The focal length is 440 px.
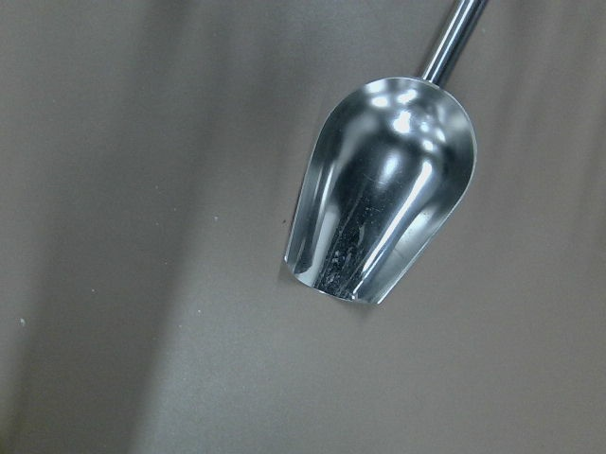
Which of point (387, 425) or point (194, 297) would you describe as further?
point (387, 425)

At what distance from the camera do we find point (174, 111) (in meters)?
0.28

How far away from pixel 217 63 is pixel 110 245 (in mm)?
138

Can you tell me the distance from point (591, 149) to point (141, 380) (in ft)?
1.17

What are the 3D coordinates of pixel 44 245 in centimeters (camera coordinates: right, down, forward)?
(-16.8, 1.3, 28.2)

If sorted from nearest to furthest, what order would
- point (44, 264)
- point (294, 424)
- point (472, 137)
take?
point (472, 137) → point (44, 264) → point (294, 424)

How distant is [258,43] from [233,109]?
0.05 meters

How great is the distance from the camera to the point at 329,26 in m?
0.29

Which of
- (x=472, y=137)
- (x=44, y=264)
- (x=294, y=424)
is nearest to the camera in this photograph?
(x=472, y=137)

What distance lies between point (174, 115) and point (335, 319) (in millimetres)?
175

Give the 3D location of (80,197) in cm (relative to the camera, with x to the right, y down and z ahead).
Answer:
(-14.5, -1.8, 28.3)

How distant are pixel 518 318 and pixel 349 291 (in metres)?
0.13

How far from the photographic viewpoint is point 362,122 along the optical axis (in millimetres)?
266

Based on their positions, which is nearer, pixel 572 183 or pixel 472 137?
pixel 472 137

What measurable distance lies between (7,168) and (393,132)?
0.24m

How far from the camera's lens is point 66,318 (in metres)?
0.29

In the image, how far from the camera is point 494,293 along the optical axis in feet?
1.04

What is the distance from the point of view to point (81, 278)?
0.29m

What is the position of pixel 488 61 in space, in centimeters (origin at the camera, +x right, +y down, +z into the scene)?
(12.8, -11.5, 30.4)

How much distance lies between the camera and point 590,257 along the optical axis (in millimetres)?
322

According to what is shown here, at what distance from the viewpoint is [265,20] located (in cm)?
28.7

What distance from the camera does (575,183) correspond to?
1.038 ft
